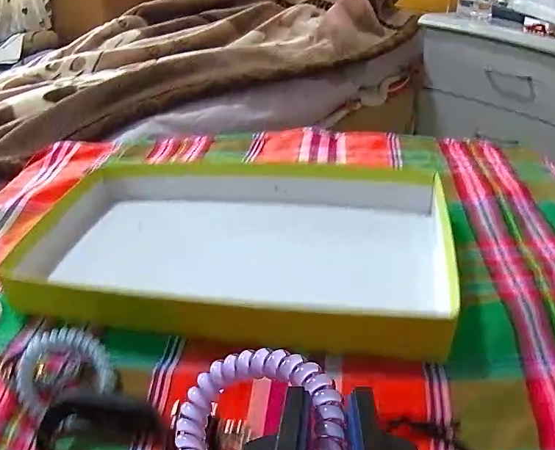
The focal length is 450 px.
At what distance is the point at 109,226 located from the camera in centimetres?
34.4

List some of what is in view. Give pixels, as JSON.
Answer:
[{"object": "grey coil tie", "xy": [63, 354]}, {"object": "purple coil tie", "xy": [247, 376]}, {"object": "black band", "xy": [100, 449]}]

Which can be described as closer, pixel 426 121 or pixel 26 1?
pixel 426 121

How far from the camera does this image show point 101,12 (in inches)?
70.94

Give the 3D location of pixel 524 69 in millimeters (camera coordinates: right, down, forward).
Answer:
(465, -320, 751)

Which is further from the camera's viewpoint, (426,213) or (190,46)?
(190,46)

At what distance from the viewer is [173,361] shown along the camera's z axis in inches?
8.83

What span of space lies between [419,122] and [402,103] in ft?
0.201

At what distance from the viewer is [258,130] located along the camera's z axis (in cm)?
71.8

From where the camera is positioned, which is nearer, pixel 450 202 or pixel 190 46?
pixel 450 202

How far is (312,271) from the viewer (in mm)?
275

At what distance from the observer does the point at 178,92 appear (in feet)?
2.174

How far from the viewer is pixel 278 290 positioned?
26.2 centimetres

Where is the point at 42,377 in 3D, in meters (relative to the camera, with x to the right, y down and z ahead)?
(-0.125, 0.074, 0.204)

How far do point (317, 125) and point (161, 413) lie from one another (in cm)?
69.6

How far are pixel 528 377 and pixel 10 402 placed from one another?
0.911 ft

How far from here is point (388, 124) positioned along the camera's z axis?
0.950m

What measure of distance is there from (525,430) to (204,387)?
0.149 m
